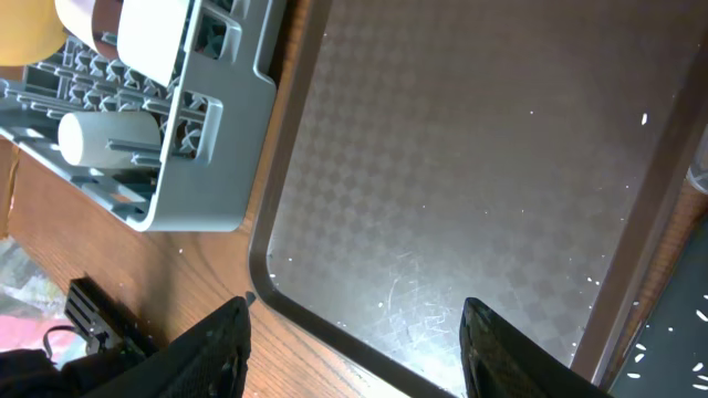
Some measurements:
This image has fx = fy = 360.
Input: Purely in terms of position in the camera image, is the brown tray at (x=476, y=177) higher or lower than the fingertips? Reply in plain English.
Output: The brown tray at (x=476, y=177) is higher in the camera image.
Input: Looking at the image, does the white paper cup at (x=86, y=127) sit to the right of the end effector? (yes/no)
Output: no
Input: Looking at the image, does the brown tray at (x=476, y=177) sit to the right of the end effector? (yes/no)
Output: yes
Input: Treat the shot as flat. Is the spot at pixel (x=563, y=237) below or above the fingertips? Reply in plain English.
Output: The spot at pixel (x=563, y=237) appears above the fingertips in the shot.
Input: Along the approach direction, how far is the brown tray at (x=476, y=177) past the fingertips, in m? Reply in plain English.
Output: The remaining forward travel before the fingers are even with the brown tray at (x=476, y=177) is 0.17 m.
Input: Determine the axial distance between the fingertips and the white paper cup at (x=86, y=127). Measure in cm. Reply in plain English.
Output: To be level with the white paper cup at (x=86, y=127), the gripper must still advance 30 cm.
